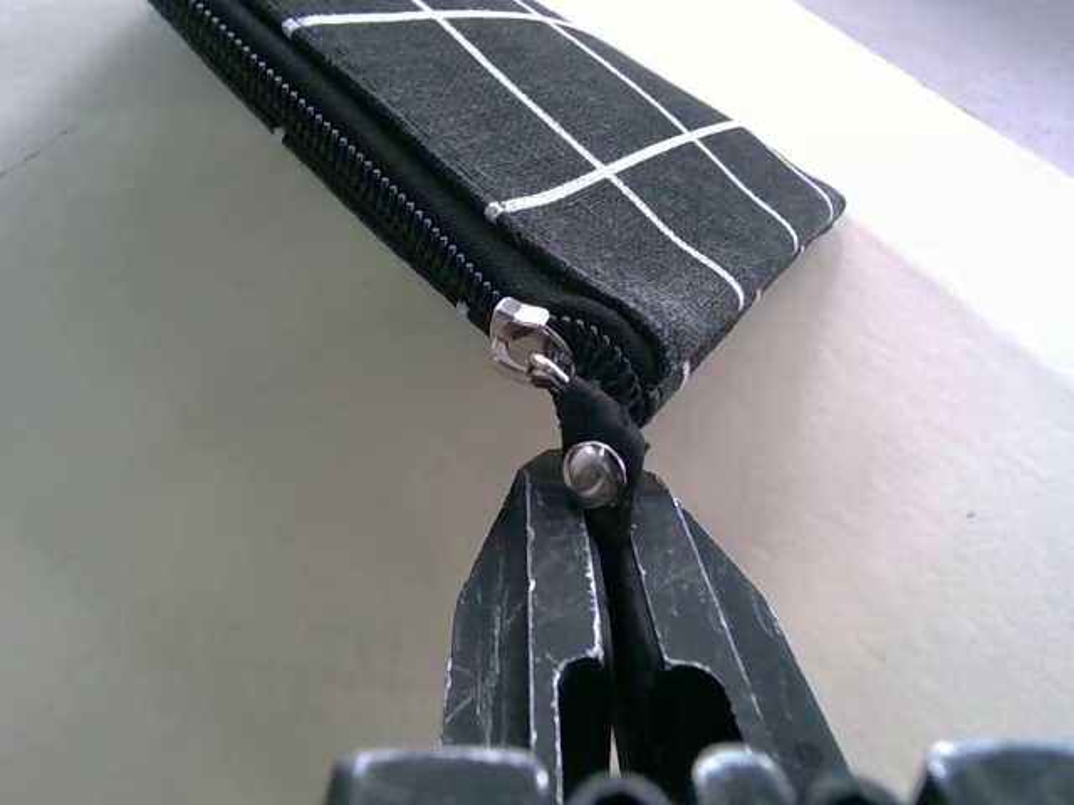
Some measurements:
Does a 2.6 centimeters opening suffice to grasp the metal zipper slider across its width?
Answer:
yes
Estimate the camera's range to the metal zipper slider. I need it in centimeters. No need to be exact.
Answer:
9
